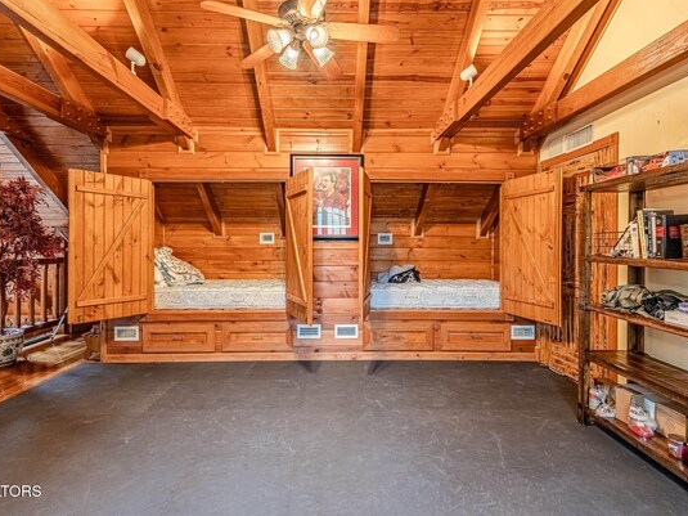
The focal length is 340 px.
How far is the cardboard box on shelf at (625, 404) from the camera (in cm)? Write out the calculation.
Opposite edges: (627, 386), (627, 423)
Real size ~ 24.3 cm
Size in the image = 423 - 386 = 37 px
Depth = focal length * real size / size in the image = 340 * 24.3 / 37 = 223.3 cm
